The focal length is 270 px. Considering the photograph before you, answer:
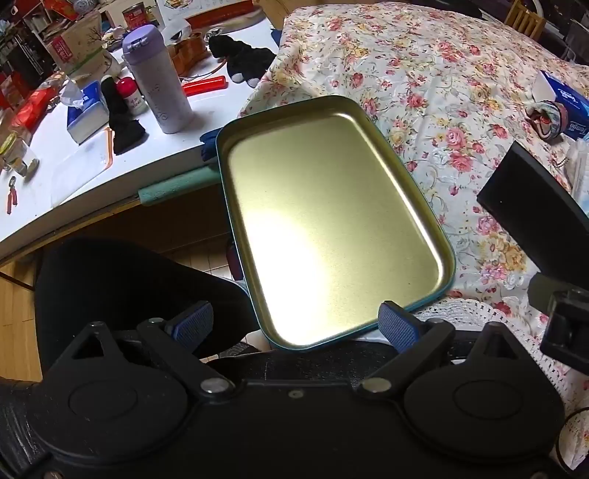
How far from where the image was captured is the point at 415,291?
0.835ft

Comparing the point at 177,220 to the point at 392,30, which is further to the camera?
the point at 177,220

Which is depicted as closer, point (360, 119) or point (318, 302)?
point (318, 302)

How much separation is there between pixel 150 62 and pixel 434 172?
15.03 inches

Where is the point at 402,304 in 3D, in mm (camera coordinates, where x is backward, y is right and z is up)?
(-251, 103, -63)

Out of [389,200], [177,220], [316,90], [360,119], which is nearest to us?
[389,200]

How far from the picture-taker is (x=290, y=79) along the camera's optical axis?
348 millimetres

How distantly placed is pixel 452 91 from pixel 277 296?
0.339 meters

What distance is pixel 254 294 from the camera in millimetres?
264

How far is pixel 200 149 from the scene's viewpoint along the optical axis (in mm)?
385

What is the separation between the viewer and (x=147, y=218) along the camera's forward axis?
637 millimetres

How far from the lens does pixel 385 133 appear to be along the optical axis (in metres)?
0.317

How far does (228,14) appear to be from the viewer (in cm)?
52.9

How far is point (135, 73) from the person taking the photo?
278 millimetres

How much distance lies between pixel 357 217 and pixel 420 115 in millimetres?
151

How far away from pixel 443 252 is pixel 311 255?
0.139m

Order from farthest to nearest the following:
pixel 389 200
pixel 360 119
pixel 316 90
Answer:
pixel 316 90
pixel 360 119
pixel 389 200

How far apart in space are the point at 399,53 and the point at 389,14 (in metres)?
0.199

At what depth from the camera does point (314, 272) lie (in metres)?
0.275

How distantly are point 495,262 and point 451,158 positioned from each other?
0.388ft

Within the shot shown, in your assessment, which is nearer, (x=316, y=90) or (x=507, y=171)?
(x=507, y=171)

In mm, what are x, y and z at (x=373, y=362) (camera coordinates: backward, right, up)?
(-207, 63, -101)

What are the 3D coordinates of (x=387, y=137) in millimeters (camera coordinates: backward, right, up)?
(-314, 113, 129)
